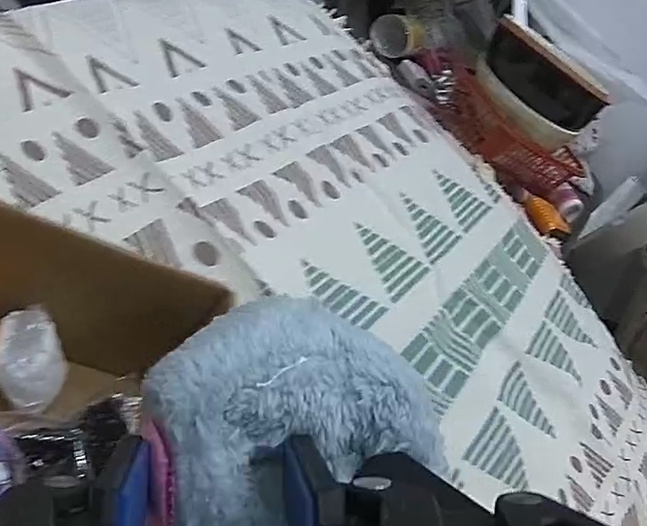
Query: Tell which is farther away: the open cardboard box at (79, 262) or the tablecloth at (322, 169).
Result: The tablecloth.
Query: Tell me the distance from the viewpoint to the fluffy blue plush toy at (283, 401). (Unit: inches) No need to be exact.
Result: 6 inches.
Query: Which object, the spot at pixel (351, 504) or the spot at pixel (362, 161), has more distance to the camera?
Result: The spot at pixel (362, 161).
Query: How much extra depth does the spot at pixel (22, 193) have over the spot at pixel (252, 355) in inches? No need to be exact.
Result: 10 inches.
